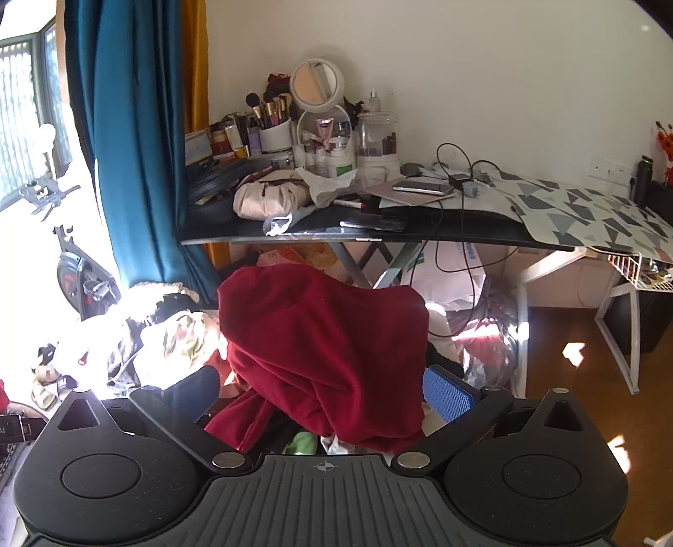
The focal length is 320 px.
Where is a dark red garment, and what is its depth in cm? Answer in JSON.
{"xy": [320, 337], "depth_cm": 47.5}
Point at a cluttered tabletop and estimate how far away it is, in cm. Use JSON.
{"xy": [295, 236], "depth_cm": 77.7}
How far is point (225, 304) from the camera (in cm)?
50.3
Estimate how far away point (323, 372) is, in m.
0.457
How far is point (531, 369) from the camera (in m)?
1.139
